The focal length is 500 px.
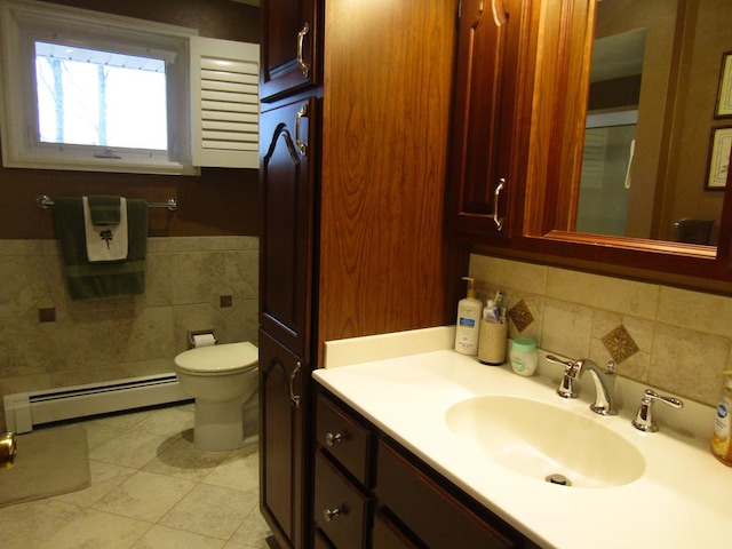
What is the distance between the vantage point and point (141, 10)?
263cm

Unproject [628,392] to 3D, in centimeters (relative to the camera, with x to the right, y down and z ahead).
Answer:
(62, 28, 117)

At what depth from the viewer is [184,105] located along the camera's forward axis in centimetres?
283

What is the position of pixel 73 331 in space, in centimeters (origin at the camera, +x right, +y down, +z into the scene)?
(-158, 31, 268)

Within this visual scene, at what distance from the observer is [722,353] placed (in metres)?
1.01

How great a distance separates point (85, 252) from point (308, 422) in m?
1.82

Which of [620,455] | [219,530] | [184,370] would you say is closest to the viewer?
[620,455]

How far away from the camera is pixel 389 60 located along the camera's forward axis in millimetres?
1311

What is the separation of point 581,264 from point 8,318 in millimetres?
2710

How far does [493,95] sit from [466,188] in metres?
0.25

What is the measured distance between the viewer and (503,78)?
1.24 metres

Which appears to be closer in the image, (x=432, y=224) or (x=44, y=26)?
(x=432, y=224)

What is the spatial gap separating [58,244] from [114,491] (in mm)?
1288

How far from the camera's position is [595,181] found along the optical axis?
1168mm

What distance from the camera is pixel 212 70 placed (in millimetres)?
2705

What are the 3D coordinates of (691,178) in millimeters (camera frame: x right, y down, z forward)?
(639, -188, 976)

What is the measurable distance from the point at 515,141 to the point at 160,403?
257cm

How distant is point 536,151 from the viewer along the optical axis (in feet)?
3.92

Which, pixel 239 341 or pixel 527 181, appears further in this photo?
pixel 239 341

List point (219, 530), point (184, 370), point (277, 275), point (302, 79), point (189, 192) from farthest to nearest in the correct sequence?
point (189, 192)
point (184, 370)
point (219, 530)
point (277, 275)
point (302, 79)

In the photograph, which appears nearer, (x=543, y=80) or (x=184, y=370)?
(x=543, y=80)

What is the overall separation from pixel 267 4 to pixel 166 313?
76.0 inches

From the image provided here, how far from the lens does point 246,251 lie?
3.07 metres
